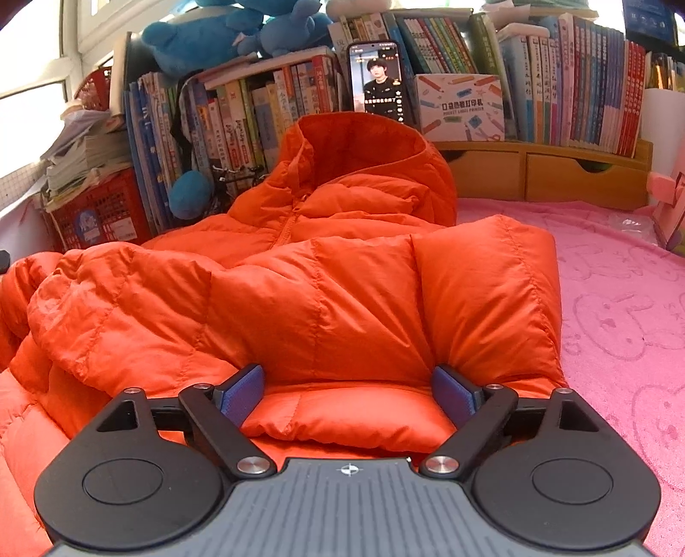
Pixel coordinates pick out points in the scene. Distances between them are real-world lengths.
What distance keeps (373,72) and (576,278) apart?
36.5 cm

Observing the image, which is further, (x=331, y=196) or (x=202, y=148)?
(x=202, y=148)

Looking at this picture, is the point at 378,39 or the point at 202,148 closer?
the point at 378,39

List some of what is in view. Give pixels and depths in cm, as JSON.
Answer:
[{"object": "pink blanket", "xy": [620, 309], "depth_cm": 19.3}, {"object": "red crate", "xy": [102, 210], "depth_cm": 46.8}]

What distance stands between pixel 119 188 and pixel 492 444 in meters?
0.616

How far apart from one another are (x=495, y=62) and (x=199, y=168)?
0.482 m

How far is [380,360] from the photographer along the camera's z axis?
0.144 meters

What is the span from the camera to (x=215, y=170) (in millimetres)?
451

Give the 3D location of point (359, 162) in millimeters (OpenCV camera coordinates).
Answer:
(10, -141, 322)

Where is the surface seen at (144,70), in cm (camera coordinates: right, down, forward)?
(-34.9, -38.5, 36.1)

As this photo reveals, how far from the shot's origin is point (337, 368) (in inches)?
5.74

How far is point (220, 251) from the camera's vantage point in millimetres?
260

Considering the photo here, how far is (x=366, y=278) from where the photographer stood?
0.492 ft

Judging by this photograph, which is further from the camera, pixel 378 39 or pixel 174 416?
pixel 378 39

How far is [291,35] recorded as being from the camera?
1.157 ft

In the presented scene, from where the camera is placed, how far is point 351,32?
1.177ft

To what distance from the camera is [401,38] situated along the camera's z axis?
0.355 meters

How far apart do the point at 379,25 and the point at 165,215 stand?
0.464 m
